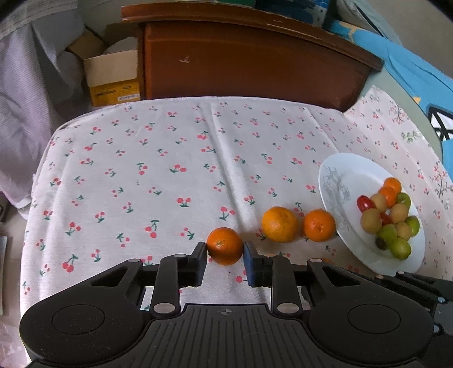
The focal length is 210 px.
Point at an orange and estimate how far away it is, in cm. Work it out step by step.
Pixel: (279, 222)
Endpoints: (275, 241), (284, 207)
Span in the image = sqrt((284 - 275)^2 + (241 - 207)^2) = 35 px
True span: about 3.1 cm
Depth = focal length * true span / span in the image = 210 * 3.1 / 35 = 18.6 cm
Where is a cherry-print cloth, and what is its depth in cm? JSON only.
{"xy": [140, 179], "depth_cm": 21.6}
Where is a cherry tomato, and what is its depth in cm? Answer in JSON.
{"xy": [364, 202], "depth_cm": 22.2}
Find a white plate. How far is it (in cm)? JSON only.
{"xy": [348, 177], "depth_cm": 26.9}
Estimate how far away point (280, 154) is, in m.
0.277
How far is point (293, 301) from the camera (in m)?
0.064
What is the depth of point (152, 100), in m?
0.305
